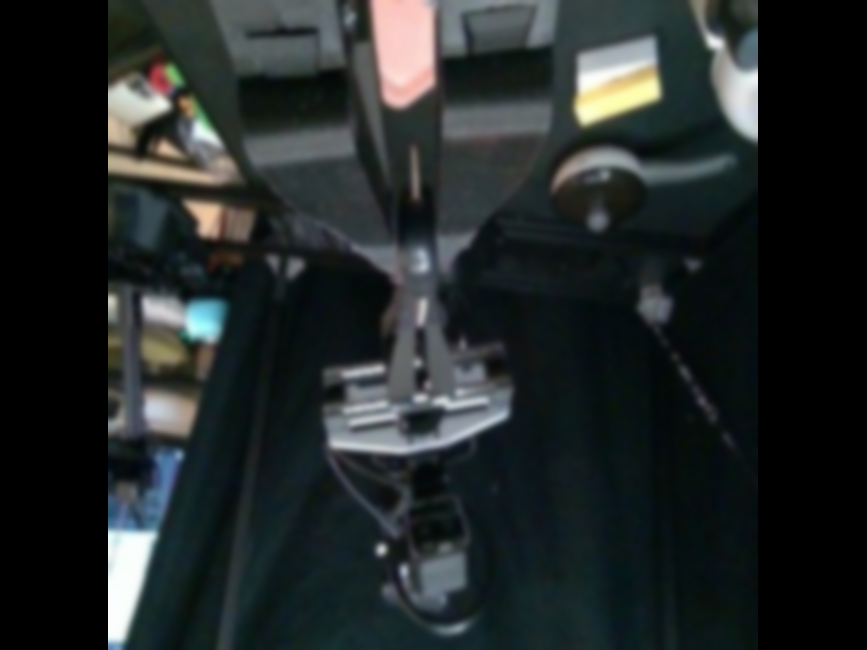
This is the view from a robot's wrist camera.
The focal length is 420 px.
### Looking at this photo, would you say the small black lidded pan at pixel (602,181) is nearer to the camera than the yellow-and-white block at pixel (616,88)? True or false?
false

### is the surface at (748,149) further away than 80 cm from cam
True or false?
false

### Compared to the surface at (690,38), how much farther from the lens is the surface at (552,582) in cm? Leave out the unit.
36.5

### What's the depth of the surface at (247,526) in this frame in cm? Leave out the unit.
71.7

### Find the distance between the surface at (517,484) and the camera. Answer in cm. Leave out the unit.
75.9

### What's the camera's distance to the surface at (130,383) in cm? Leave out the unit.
64.4

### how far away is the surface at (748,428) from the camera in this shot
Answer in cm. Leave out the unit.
57.7

